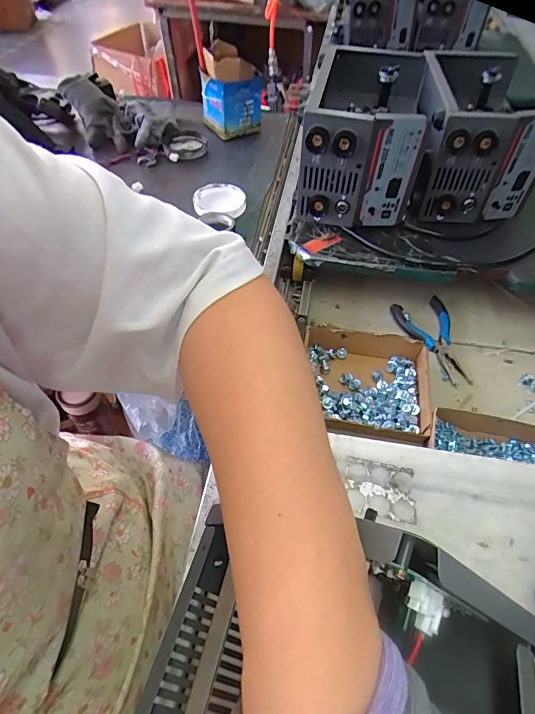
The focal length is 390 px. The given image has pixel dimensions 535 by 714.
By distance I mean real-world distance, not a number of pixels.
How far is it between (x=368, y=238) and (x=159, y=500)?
479mm

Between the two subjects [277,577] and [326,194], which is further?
[326,194]

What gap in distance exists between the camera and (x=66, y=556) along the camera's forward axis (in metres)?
0.272

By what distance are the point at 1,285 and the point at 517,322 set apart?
0.672m

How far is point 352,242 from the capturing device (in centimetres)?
61.6

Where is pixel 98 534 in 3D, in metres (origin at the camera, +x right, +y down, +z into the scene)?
(-0.143, 0.151, 0.335)

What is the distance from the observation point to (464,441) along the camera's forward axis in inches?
19.48

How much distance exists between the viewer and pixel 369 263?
59.0 centimetres

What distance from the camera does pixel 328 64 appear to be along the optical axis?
2.151 ft

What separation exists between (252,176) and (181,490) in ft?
1.987

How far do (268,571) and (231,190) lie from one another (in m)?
0.674

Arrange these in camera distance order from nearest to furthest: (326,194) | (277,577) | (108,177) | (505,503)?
1. (277,577)
2. (108,177)
3. (505,503)
4. (326,194)

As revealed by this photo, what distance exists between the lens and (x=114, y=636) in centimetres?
32.2

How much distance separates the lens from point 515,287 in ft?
1.917

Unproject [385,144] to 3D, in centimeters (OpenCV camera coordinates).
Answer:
(15.7, -28.2, 52.7)

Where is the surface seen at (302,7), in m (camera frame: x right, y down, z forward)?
(0.128, -1.254, 1.449)

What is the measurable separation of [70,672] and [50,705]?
0.79 inches

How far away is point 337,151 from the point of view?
0.537 m

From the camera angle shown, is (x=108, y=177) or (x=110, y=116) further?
(x=110, y=116)

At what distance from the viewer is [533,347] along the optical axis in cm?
59.1

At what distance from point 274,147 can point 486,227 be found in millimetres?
440

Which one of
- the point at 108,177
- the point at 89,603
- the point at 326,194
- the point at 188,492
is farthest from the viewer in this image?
the point at 326,194

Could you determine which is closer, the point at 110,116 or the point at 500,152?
the point at 500,152
